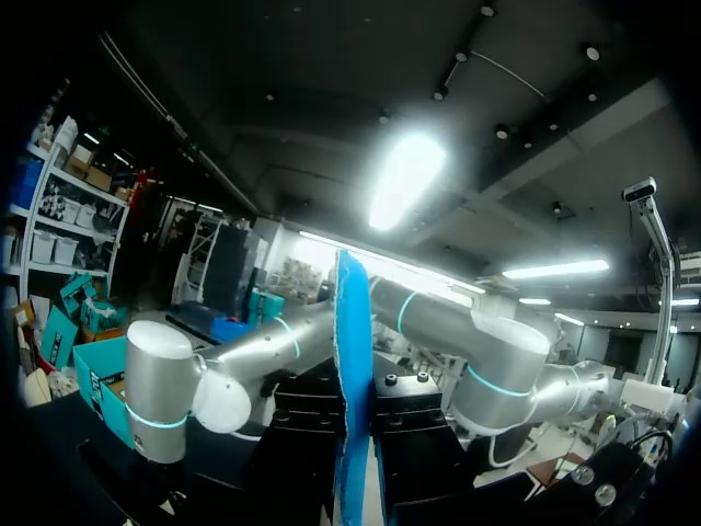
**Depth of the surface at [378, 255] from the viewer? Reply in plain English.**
I'd say 571 centimetres.

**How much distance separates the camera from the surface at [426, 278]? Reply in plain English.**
Close to 579 centimetres.

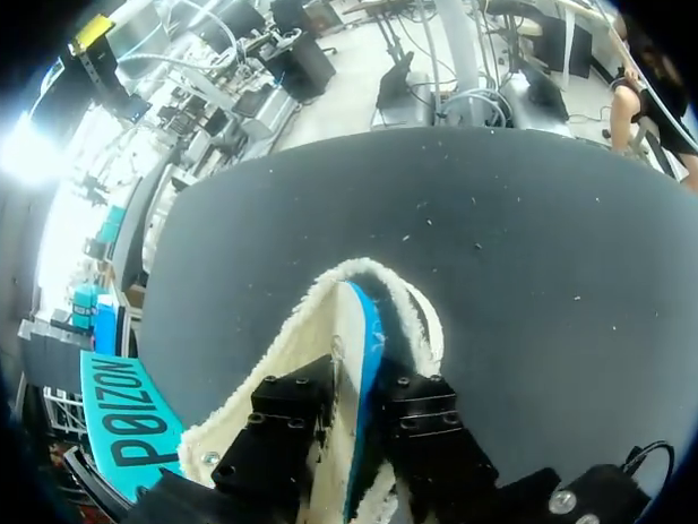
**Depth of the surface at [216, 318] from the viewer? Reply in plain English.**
I'd say 22 centimetres.

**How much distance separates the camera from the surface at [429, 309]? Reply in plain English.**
Close to 14 centimetres.

